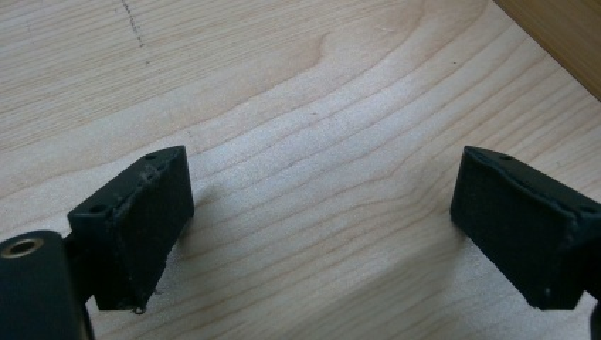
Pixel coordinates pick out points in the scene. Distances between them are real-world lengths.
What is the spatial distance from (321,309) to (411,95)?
8.2cm

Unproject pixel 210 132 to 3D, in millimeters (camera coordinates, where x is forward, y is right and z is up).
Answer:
(111, -32, 14)

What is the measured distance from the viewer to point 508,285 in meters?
0.09

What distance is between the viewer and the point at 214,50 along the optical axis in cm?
12.6

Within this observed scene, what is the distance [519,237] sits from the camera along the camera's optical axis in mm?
68

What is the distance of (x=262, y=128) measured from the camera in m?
0.11

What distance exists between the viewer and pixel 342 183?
0.10 m

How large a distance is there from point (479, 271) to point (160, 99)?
123mm

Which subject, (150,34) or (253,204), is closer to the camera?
(253,204)

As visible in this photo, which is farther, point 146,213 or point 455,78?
point 455,78

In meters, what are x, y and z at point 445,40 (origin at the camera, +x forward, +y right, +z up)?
(0.128, 0.061, 0.055)

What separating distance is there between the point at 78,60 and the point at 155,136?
0.172 feet

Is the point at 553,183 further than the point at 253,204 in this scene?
No

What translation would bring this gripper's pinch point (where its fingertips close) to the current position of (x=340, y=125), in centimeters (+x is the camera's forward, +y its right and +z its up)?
(0.0, 0.5, 1.8)

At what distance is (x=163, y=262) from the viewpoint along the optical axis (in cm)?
7.6

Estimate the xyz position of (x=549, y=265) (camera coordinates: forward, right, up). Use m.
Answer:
(0.061, 0.050, -0.019)

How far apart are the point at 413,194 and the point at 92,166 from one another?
0.11 meters

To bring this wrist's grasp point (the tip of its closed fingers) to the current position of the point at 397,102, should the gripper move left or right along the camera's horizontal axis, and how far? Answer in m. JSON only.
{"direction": "right", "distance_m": 0.026}

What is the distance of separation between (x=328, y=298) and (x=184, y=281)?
4.2 centimetres

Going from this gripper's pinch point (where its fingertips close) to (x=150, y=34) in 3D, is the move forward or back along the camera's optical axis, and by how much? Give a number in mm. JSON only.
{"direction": "forward", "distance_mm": 18}

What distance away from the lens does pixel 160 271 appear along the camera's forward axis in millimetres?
74

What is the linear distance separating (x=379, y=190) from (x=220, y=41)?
8.9cm

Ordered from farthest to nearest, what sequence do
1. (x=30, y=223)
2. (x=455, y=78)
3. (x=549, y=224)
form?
(x=455, y=78), (x=30, y=223), (x=549, y=224)

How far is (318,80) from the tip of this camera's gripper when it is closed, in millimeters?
38

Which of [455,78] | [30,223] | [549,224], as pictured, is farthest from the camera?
[455,78]

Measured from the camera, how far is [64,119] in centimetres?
11.2

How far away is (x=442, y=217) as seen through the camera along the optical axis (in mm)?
98
